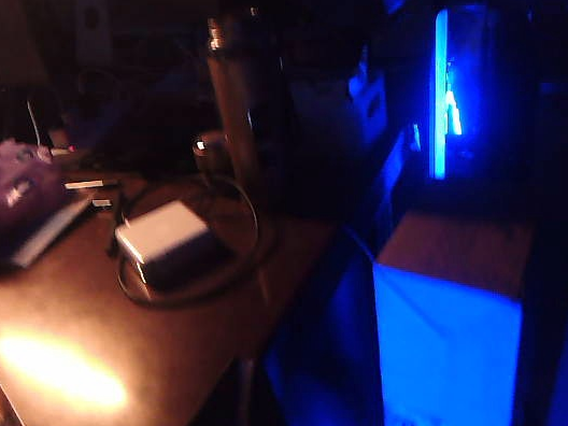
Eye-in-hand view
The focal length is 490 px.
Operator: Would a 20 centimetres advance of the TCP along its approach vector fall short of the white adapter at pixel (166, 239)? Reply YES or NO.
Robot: YES
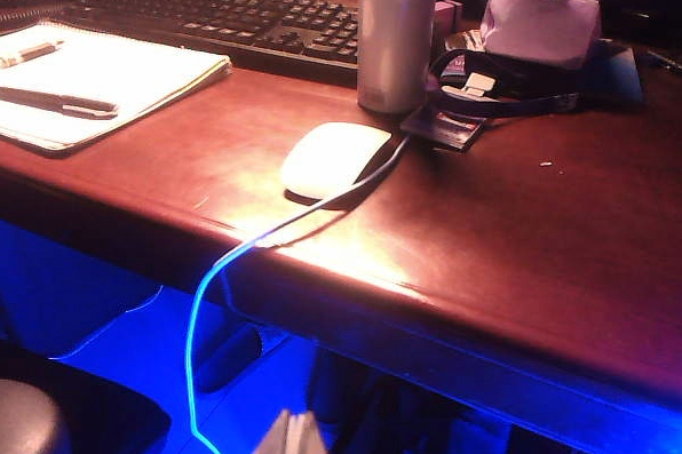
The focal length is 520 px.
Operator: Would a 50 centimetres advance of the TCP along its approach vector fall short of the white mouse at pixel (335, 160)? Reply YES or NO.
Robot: NO
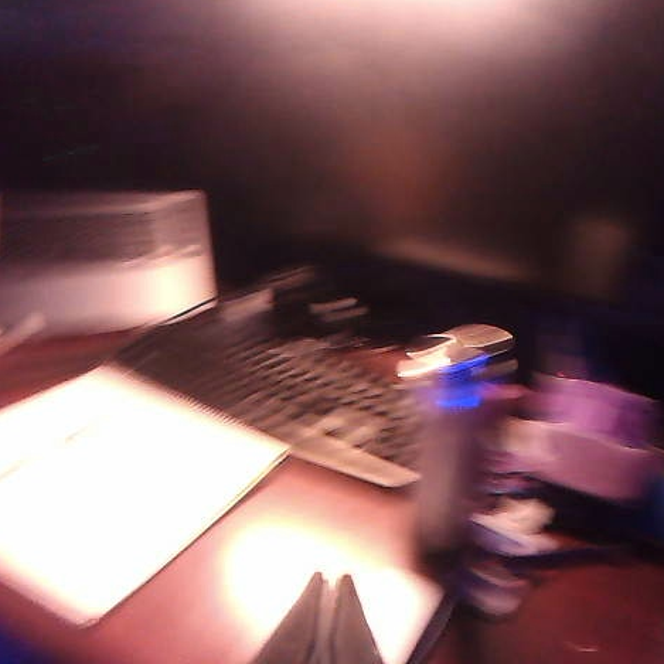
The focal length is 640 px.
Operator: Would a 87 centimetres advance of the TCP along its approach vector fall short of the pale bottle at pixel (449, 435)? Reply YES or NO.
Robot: NO
